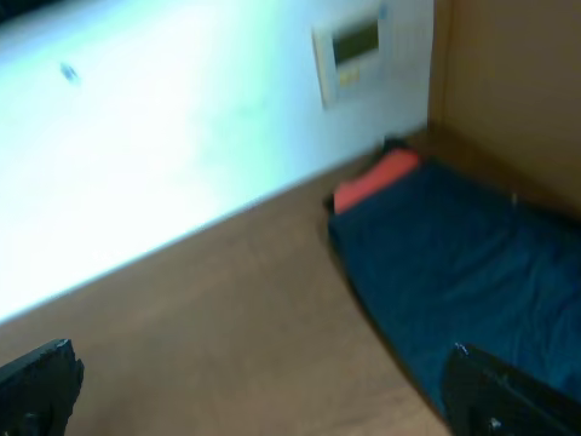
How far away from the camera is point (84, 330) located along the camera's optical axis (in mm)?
610

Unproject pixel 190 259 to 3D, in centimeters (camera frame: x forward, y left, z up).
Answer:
(67.5, 17.5, -7.3)

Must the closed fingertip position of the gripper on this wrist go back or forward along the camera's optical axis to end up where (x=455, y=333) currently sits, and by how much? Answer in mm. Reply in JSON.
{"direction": "forward", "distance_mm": 386}

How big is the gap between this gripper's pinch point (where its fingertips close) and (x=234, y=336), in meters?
0.484

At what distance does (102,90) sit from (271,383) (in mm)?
450

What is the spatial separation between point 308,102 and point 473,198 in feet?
0.983

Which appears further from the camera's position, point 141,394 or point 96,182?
point 96,182

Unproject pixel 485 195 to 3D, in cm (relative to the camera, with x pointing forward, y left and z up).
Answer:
(59.3, -28.3, 3.3)

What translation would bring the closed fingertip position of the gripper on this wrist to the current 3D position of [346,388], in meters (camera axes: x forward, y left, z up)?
(0.384, -0.075, -0.170)

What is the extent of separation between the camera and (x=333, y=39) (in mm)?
614

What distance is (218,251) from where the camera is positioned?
676mm

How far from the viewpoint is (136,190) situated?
0.624 meters

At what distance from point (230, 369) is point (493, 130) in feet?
1.911

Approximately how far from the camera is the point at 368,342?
51.4cm

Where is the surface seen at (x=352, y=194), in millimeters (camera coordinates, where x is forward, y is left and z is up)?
(661, -101, 39)

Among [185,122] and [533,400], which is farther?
[185,122]

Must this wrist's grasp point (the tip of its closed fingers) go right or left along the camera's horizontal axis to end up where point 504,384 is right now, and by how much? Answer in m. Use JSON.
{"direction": "right", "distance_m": 0.047}

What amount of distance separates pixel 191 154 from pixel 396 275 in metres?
0.364

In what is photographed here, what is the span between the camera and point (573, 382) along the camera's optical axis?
1.377 feet

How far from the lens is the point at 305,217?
695 millimetres

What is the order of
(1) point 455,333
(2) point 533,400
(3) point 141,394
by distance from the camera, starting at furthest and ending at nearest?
(3) point 141,394 → (1) point 455,333 → (2) point 533,400

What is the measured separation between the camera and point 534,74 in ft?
1.917

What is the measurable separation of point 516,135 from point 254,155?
1.401ft

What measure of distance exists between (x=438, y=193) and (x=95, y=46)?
1.728 ft

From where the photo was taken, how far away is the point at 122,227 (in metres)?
0.653

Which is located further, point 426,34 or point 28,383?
point 426,34

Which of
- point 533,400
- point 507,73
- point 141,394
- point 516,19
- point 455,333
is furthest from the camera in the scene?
point 507,73
